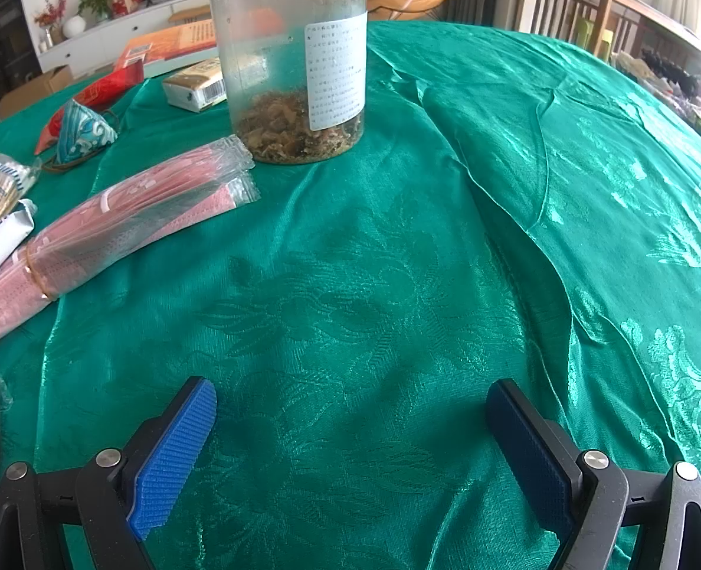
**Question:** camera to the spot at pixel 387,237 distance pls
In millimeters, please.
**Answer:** 156

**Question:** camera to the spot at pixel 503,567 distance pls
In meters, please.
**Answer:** 0.077

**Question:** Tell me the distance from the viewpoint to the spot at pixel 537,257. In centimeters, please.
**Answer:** 13.8

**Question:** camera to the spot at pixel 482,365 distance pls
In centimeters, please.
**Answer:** 11.9

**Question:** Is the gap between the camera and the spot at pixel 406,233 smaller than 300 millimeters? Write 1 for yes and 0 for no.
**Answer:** 1

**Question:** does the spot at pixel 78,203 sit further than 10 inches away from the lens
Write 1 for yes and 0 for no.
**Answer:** 0

